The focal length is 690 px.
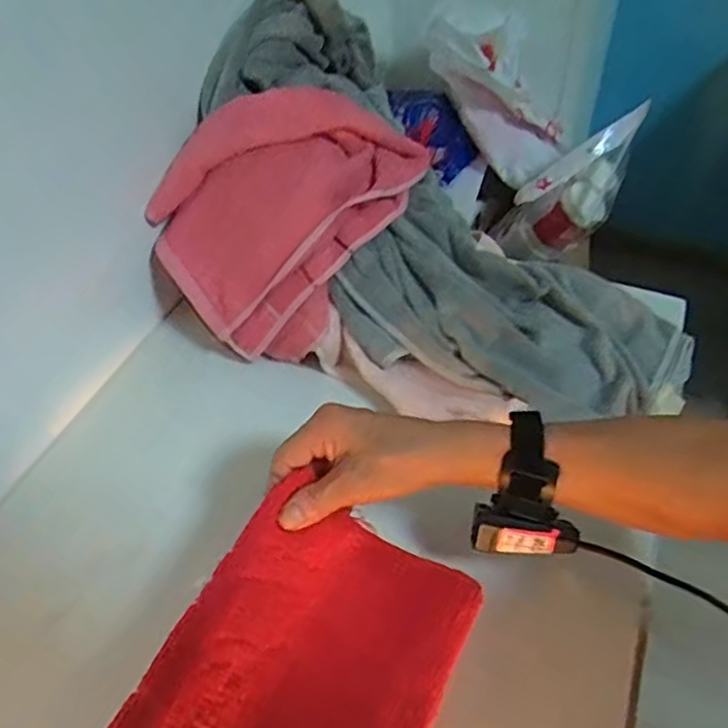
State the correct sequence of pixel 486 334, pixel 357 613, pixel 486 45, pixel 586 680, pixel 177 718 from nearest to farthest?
pixel 177 718, pixel 357 613, pixel 586 680, pixel 486 334, pixel 486 45

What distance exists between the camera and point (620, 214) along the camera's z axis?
110.3cm

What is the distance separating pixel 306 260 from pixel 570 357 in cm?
24.8

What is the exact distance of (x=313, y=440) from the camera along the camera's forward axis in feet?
1.517

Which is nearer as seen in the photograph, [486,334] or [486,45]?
[486,334]

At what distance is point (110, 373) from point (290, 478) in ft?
0.857

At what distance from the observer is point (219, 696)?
1.346ft

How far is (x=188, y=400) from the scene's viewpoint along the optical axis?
639mm

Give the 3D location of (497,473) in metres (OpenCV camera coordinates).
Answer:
(0.086, 0.070, 0.441)

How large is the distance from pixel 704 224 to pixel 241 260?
817mm

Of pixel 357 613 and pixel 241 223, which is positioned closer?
pixel 357 613

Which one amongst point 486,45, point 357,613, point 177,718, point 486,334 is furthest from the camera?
point 486,45

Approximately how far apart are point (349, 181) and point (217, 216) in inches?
4.98

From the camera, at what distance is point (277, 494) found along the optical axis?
0.464 metres

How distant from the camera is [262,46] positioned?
2.108ft

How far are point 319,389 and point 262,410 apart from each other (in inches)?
2.26

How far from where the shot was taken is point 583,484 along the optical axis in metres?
0.431

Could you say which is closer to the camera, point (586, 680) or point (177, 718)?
point (177, 718)

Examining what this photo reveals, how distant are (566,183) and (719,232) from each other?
1.527ft

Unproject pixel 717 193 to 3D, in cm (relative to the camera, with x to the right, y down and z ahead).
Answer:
(52.6, -25.5, 102.0)

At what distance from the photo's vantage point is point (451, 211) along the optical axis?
2.231 ft

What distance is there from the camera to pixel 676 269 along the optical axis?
1.195m

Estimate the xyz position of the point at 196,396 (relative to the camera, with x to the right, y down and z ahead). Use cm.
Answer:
(-15.6, 3.1, 64.2)
